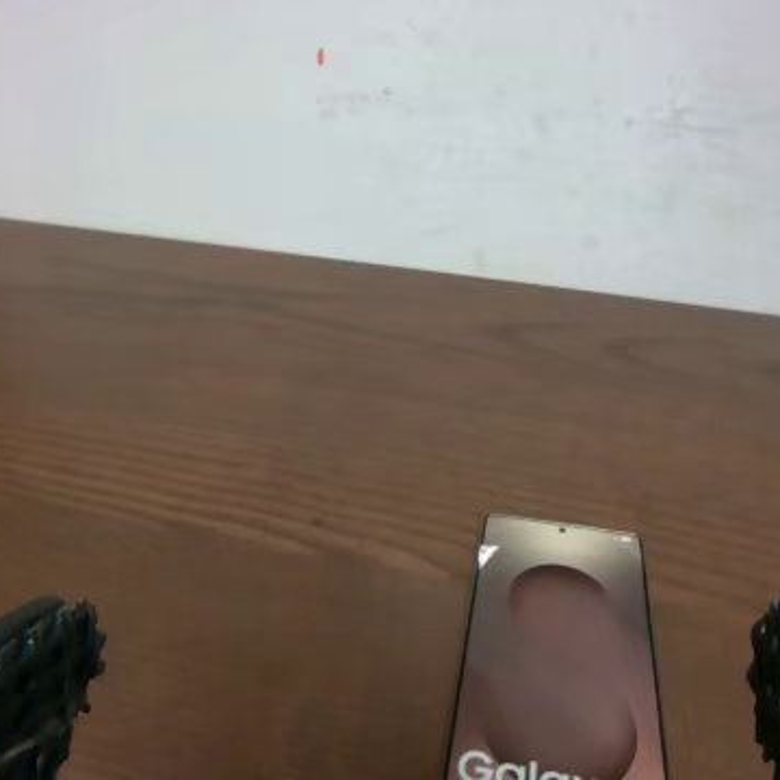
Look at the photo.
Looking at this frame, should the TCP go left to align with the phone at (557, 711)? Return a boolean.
false
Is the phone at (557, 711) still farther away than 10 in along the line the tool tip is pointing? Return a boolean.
false
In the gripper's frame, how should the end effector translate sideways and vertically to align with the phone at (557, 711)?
1.9 in right and 5.7 in down
